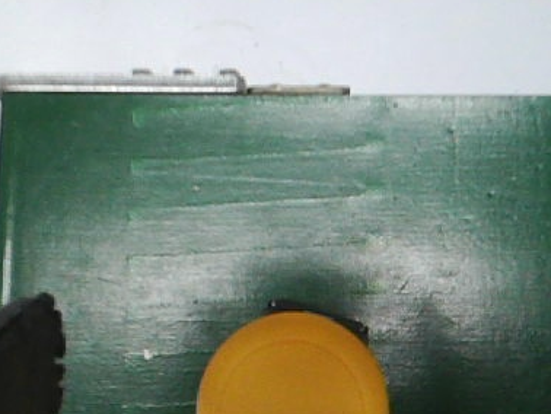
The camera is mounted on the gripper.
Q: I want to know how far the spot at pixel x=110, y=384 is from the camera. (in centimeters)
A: 21.6
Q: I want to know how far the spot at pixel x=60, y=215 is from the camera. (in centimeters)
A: 22.3
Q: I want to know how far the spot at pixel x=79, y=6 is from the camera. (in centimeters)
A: 30.2
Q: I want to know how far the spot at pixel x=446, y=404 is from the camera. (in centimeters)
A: 21.0
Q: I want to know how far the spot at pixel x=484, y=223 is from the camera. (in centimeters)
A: 21.5
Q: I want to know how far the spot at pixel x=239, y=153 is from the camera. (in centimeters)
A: 22.1
